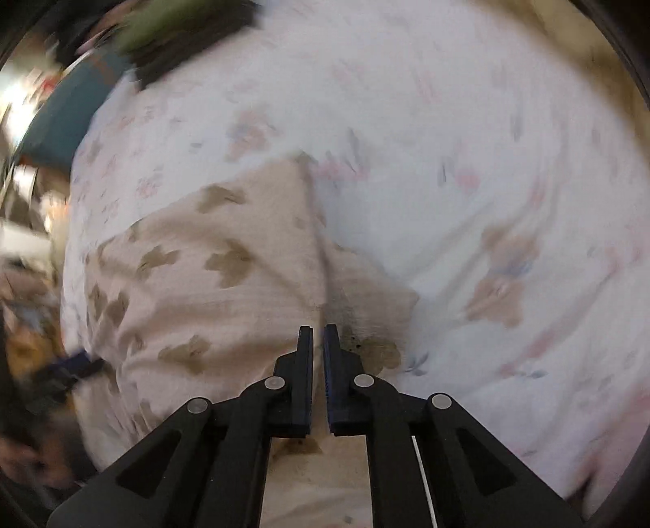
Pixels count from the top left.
lens-to-surface at column 430, row 336 distance (cm): 11.7
lens-to-surface at column 323, row 124 distance (cm): 15.8
lens-to-surface at column 367, row 110 distance (cm): 15.0
